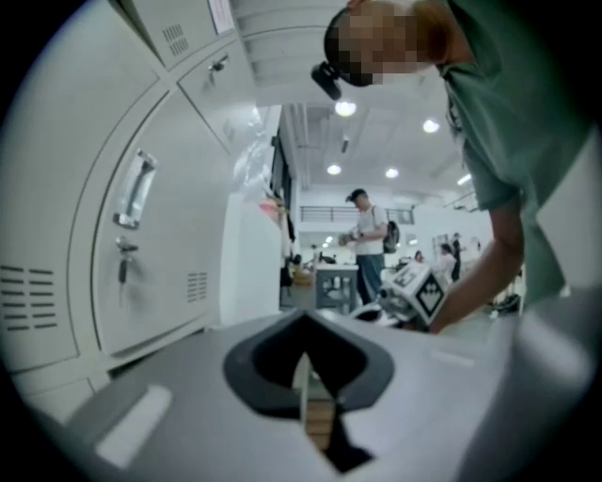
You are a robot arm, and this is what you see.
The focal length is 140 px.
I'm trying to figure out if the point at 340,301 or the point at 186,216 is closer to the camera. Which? The closer one is the point at 186,216.
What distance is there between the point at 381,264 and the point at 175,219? Estimated: 65.2 inches.
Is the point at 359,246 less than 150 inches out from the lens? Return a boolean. True
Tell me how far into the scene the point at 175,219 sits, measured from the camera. About 7.9 inches from the camera.
